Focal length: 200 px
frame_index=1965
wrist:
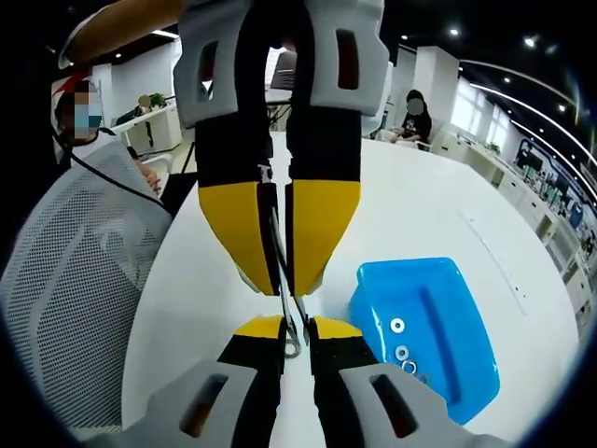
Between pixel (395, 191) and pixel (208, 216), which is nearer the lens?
Pixel (208, 216).
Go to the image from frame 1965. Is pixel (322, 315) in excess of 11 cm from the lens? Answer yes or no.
Yes.
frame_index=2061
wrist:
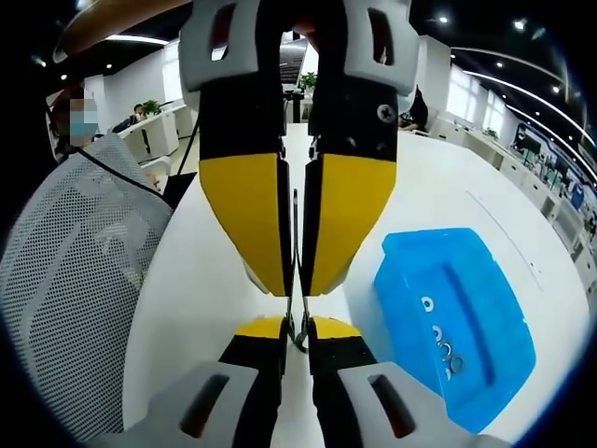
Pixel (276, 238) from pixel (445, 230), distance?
16.8 cm.
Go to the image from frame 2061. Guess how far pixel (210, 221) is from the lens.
23.0 cm.
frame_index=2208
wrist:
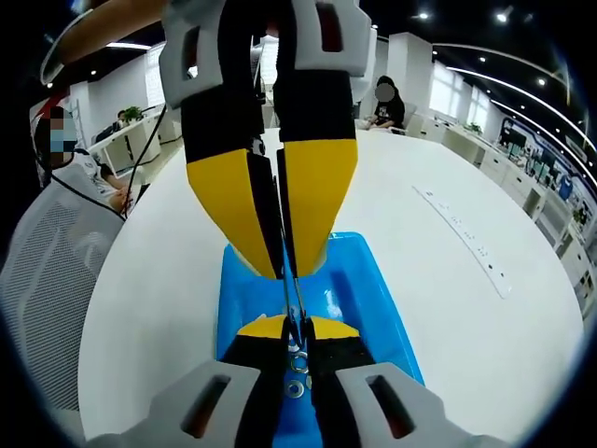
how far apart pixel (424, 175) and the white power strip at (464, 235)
22.5 cm.
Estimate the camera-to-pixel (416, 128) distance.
300.9 cm.
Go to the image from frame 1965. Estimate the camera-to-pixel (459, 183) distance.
49.6 cm.
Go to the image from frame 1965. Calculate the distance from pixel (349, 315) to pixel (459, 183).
63.2 cm.
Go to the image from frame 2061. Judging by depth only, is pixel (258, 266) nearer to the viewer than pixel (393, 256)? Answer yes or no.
Yes.
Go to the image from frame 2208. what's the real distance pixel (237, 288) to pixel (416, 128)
419.3 cm.
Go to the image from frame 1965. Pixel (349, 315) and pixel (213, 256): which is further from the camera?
Pixel (213, 256).
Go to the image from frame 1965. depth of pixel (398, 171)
46.2 cm.
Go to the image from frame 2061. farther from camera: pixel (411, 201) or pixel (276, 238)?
Pixel (411, 201).
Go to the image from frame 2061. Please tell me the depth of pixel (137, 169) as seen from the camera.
19.4 cm.
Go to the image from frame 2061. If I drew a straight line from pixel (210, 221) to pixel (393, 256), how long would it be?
20.8 cm.
